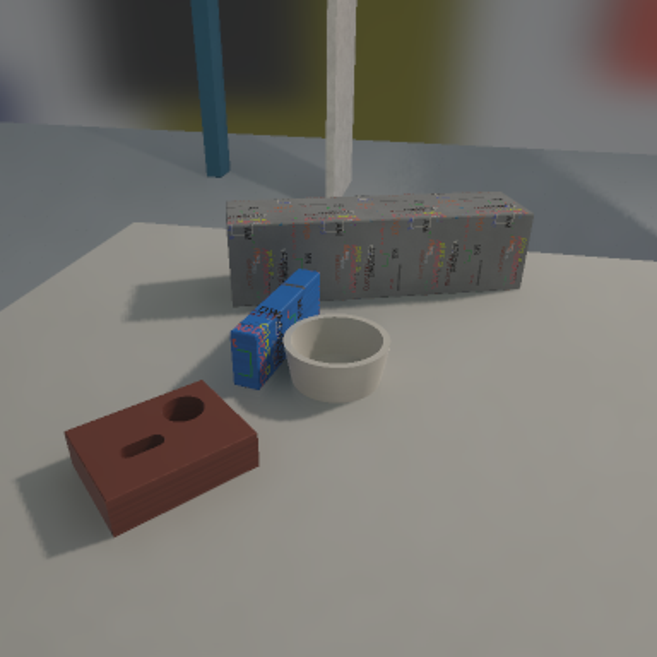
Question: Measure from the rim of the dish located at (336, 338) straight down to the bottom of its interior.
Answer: About 23 millimeters.

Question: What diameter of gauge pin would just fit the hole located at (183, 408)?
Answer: About 20 millimeters.

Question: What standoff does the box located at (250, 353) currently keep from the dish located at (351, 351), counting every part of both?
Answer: About 5 millimeters.

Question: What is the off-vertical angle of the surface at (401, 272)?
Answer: About 0°.

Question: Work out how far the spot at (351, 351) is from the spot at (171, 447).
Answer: About 135 millimeters.

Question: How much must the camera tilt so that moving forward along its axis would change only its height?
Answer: About 61°.

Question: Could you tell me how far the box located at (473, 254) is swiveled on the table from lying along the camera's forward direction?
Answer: About 80°.

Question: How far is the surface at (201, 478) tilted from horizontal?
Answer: About 90°.

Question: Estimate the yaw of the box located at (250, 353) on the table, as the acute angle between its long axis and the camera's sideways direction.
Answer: About 69°.

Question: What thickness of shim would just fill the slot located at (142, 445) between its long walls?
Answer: About 8 millimeters.

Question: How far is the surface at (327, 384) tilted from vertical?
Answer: About 10°.

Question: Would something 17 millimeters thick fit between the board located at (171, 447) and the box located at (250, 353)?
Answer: Yes.

